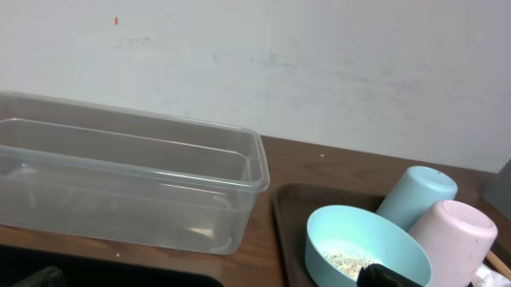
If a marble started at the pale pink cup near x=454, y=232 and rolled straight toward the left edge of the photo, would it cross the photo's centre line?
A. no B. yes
B.
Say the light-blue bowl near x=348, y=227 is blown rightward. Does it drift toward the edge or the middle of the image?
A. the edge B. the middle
A.
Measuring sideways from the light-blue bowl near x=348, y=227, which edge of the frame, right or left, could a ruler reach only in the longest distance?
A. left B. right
A.
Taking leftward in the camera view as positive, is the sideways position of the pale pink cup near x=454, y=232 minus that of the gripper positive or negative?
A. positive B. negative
B.
